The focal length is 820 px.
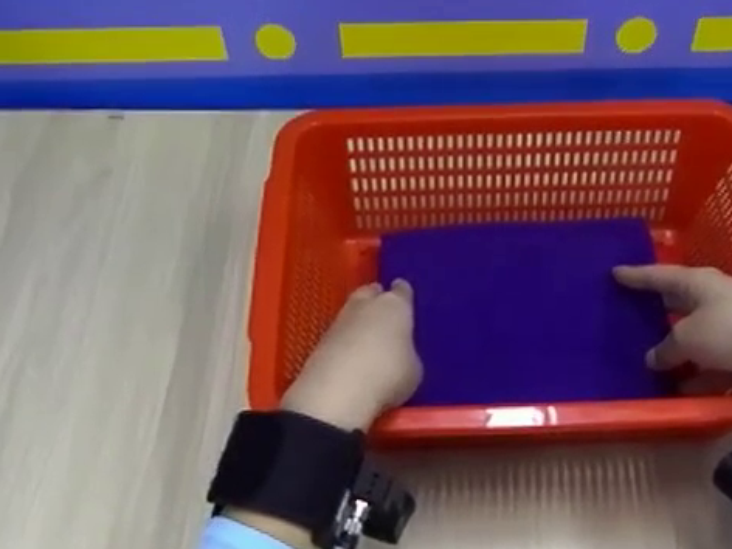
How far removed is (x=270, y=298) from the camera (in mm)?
523

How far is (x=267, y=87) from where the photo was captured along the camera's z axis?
0.800 meters

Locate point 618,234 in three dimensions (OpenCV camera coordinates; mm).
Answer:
(184, -29, 589)

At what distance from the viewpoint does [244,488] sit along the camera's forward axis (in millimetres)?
399

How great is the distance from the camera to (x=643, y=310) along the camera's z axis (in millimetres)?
546

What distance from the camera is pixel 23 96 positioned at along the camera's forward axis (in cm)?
82.6

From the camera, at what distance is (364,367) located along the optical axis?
0.437 meters

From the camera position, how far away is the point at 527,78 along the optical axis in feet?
2.560

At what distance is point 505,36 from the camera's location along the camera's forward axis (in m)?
0.745

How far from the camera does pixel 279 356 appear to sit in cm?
50.1
